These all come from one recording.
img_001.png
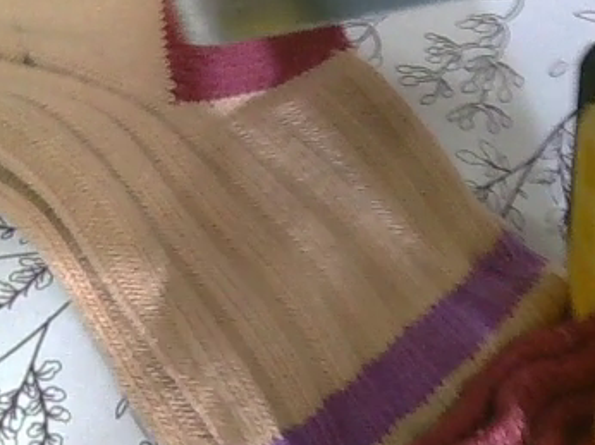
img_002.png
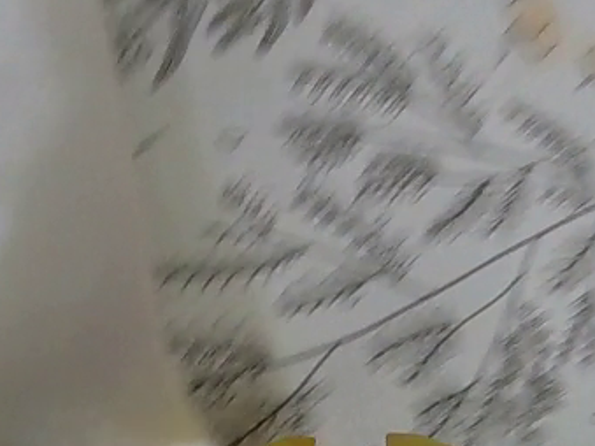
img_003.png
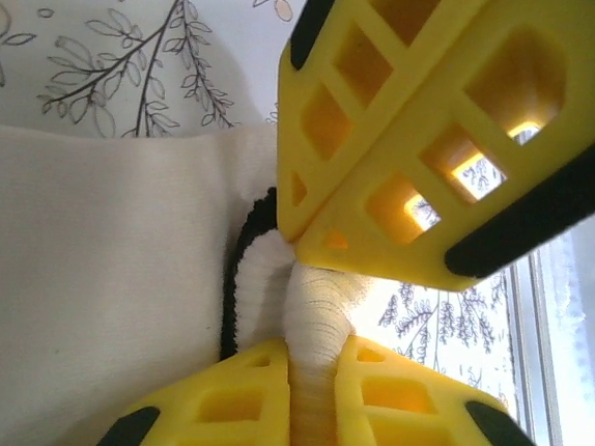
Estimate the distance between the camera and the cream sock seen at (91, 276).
8.7 cm
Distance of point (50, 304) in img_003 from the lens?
8.1 cm
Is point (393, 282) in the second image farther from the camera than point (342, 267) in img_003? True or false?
true
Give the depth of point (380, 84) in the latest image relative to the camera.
6.8 cm
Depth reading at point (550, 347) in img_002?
13.8 cm
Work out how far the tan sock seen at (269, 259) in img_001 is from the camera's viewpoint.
13.4 cm
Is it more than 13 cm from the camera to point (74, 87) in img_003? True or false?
false
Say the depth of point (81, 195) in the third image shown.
8.8 cm
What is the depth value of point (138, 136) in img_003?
9.9 cm
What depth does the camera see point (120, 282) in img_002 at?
10.7 cm
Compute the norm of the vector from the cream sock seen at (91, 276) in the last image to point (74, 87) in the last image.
4.3 cm
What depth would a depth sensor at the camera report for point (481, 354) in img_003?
19.3 cm
